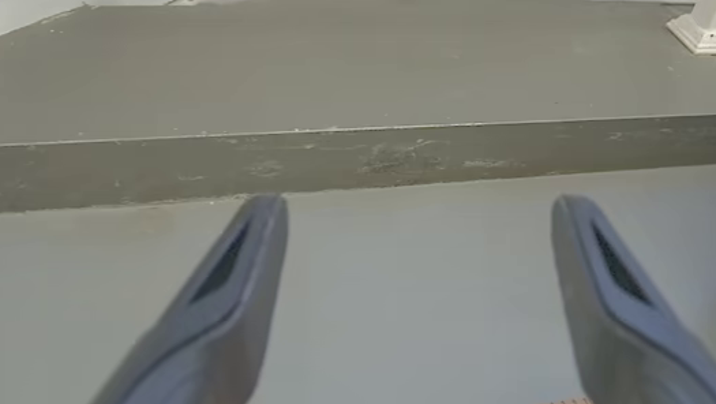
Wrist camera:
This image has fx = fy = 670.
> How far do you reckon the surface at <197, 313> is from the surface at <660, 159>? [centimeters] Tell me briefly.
The estimated distance from the surface at <660, 159> to the surface at <197, 313> is 73.1 cm.
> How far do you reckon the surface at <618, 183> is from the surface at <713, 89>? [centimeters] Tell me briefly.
The estimated distance from the surface at <713, 89> to the surface at <618, 183> is 16.7 cm.
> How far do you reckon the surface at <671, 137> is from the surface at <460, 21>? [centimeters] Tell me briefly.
The estimated distance from the surface at <460, 21> to the surface at <671, 137> is 27.9 cm.
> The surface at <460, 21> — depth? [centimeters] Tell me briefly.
The surface at <460, 21> has a depth from the camera of 79.8 cm.
